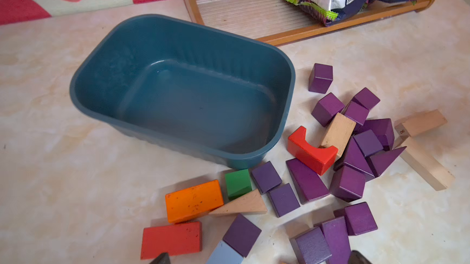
**Question:** After a horizontal mirror of the image, is the purple cube at (x=320, y=78) found to the right or left of the light-blue block at (x=223, y=263)?
**Answer:** Left.

**Question:** After turning the picture upside down, would the purple cube at (x=320, y=78) end up nearer the bottom edge than the light-blue block at (x=223, y=263)?
**Answer:** Yes.

**Question:** Reading the image from left to right, which do you come to first, the light-blue block at (x=223, y=263) or the purple cube at (x=320, y=78)?
**Answer:** The light-blue block.

**Question:** Compared with the light-blue block at (x=223, y=263), does the orange block at (x=188, y=202) have more room between it and the photo's top edge?
**Answer:** No.

**Question:** Ranking the objects by how close they appear to the image's bottom edge, closest first, does the orange block at (x=188, y=202) rank above the purple cube at (x=320, y=78)?
**Answer:** Yes.

